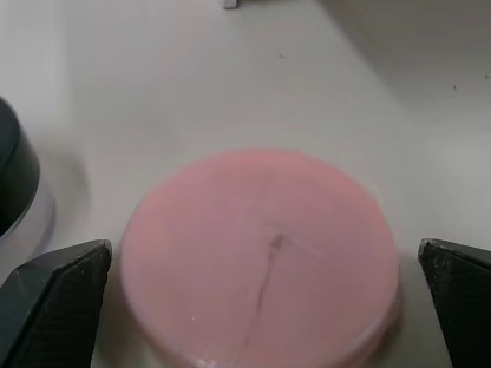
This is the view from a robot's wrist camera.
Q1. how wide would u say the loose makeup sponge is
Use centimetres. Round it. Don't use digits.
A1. five centimetres

